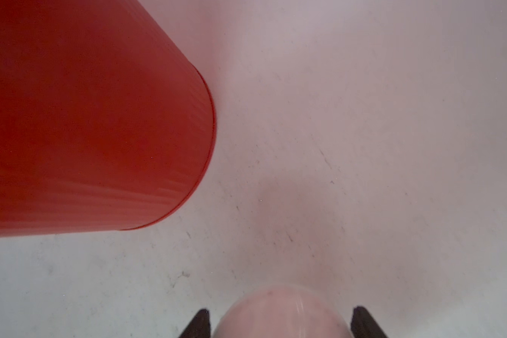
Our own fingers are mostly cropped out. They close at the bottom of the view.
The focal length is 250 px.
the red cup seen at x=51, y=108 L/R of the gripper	left
